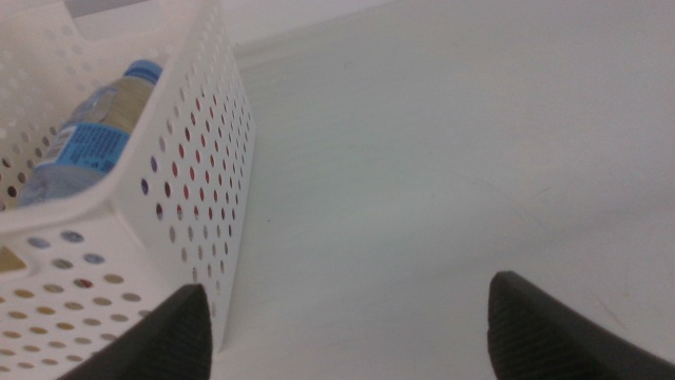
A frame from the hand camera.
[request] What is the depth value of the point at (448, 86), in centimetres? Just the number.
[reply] 44.4
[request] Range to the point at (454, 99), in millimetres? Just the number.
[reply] 423
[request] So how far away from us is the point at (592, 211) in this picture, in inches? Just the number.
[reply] 11.6
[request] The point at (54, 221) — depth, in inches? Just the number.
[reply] 6.8
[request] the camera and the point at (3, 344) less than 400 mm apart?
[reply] Yep
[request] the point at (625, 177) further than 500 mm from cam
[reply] Nope
